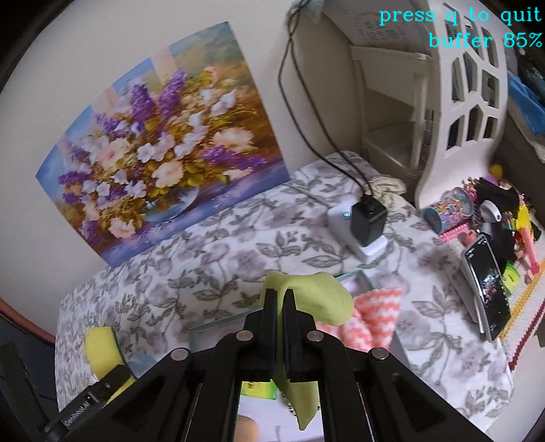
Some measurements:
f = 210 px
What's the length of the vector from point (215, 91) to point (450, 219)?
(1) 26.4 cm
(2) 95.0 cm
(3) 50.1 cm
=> 3
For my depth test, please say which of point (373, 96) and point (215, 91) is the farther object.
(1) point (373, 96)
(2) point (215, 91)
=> 1
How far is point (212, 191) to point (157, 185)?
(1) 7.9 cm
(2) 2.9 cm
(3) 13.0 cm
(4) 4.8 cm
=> 3
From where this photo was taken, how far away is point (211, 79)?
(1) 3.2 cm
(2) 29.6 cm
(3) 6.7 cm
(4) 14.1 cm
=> 2
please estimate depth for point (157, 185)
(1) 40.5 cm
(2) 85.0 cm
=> 1
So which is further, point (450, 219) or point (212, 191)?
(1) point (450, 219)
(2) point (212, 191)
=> 2
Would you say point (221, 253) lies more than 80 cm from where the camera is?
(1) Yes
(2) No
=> 2
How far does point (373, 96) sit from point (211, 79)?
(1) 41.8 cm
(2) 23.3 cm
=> 1
